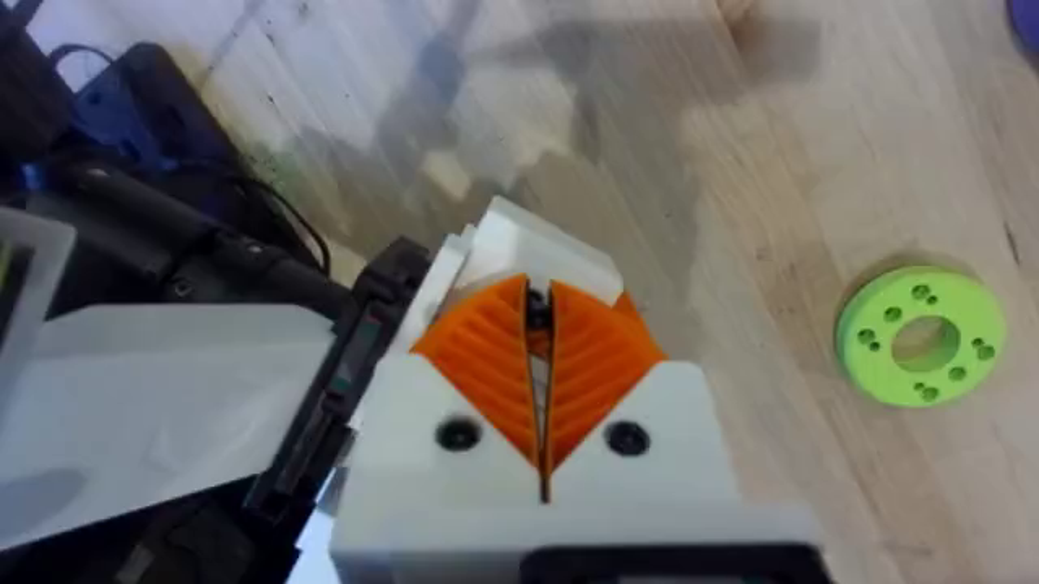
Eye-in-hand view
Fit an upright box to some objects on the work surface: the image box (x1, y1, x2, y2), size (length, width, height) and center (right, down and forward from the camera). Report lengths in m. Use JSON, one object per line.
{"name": "lime green ring", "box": [836, 266, 1007, 407], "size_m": [0.093, 0.085, 0.021], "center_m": [0.239, 0.025, 0.358]}

